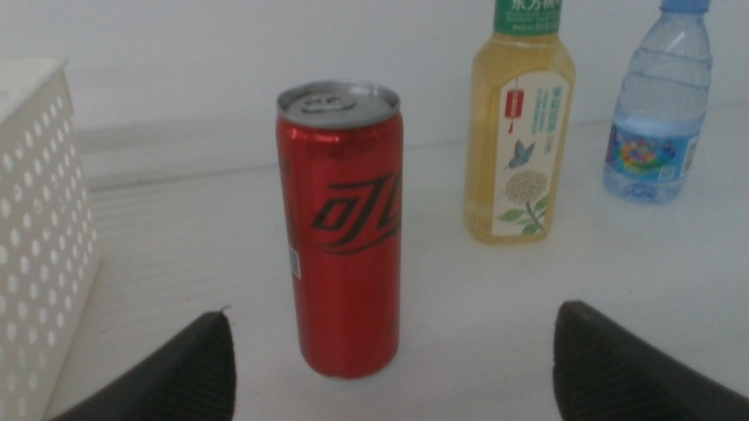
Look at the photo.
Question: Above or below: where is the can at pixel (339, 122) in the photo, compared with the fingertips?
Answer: above

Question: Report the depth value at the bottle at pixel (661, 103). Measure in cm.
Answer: 39.2

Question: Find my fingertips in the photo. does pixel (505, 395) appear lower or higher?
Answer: lower

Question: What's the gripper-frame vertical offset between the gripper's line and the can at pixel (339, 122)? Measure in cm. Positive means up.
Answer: +3.0

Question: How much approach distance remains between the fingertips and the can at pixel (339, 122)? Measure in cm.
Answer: 10.6

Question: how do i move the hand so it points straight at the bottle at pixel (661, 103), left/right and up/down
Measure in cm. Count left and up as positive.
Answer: [-20.8, +0.6]

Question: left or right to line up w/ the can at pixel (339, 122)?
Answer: left

